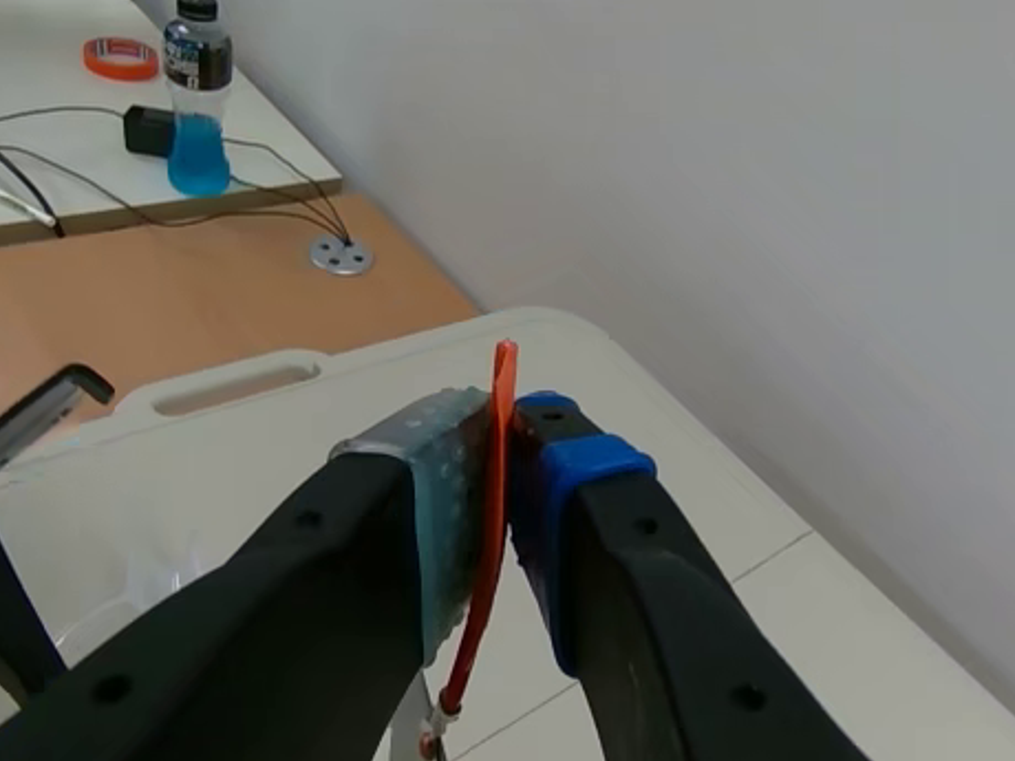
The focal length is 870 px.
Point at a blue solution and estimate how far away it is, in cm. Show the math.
Position in the image: (199, 168)
Edges: (199, 115), (199, 195)
Size in pixels = 195 - 115 = 80 px
True size ~ 8.9 cm
Depth = focal length * true size / size in pixels = 870 * 8.9 / 80 = 96.8 cm
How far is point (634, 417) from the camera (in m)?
0.61
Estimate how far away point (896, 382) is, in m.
0.66
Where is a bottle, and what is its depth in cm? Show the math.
Position in the image: (193, 40)
Edges: (171, 93), (226, 93)
Size in pixels = 226 - 171 = 55 px
True size ~ 5.8 cm
Depth = focal length * true size / size in pixels = 870 * 5.8 / 55 = 91.7 cm
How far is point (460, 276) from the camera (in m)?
1.02
